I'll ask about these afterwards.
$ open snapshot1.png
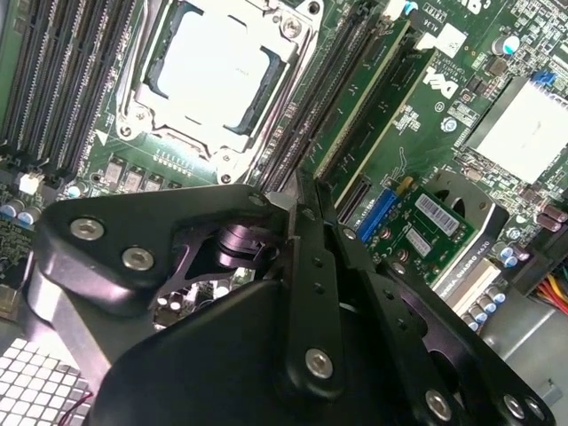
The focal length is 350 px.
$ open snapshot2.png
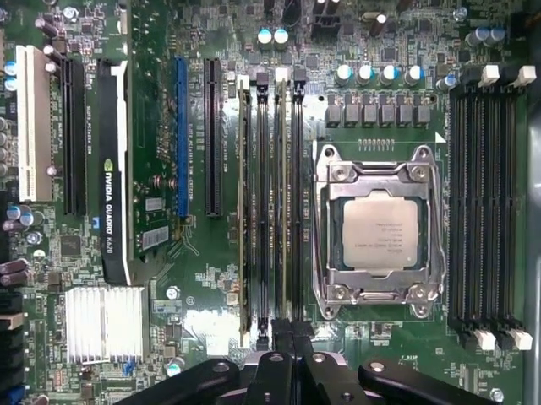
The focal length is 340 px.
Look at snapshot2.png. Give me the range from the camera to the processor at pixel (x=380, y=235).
7.6 inches
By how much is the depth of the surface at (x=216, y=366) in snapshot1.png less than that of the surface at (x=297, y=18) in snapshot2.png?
5.2 inches
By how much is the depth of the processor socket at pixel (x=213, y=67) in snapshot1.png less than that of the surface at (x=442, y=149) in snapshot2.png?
1.4 inches
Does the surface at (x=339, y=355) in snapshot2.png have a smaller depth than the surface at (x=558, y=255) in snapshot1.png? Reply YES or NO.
YES
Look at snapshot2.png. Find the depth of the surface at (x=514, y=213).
7.7 inches
